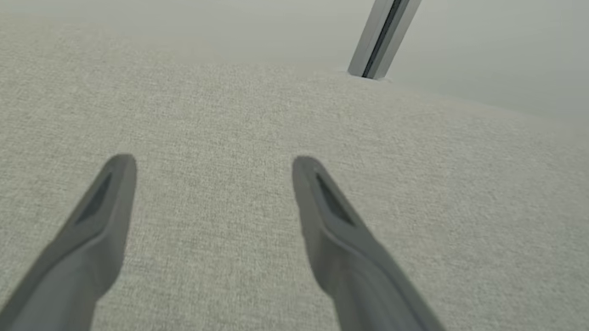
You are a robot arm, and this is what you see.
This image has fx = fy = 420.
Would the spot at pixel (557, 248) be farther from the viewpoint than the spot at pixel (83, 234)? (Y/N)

Y

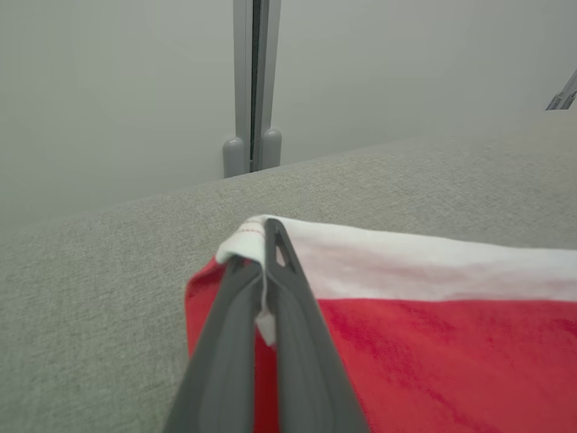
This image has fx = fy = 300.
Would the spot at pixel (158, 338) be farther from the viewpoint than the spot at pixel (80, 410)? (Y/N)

Y

